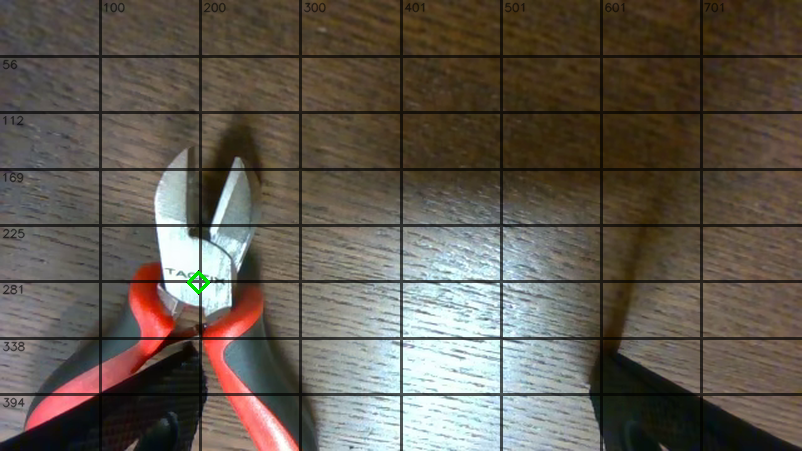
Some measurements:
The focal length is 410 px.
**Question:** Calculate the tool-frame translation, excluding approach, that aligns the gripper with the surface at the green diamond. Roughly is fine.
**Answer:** left: 4 cm; up: 3 cm

